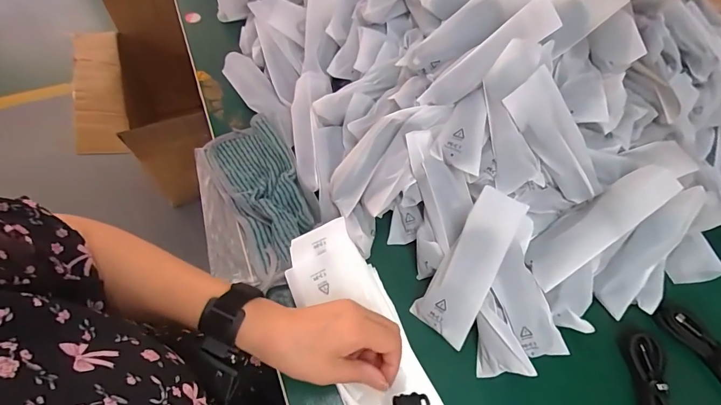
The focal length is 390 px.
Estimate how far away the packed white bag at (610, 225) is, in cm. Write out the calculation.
Opposite edges: (532, 272), (670, 170)
Real span ≈ 17.4 cm
Span in the image = √((670 − 532)² + (272 − 170)²) = 172 px
Distance from the camera = focal length × real span ÷ span in the image = 390 × 17.4 ÷ 172 = 39.5 cm
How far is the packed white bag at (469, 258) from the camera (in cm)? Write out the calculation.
Opposite edges: (503, 194), (435, 330)
Real span ≈ 15.4 cm
Span in the image = √((503 − 435)² + (330 − 194)²) = 152 px
Distance from the camera = focal length × real span ÷ span in the image = 390 × 15.4 ÷ 152 = 39.5 cm
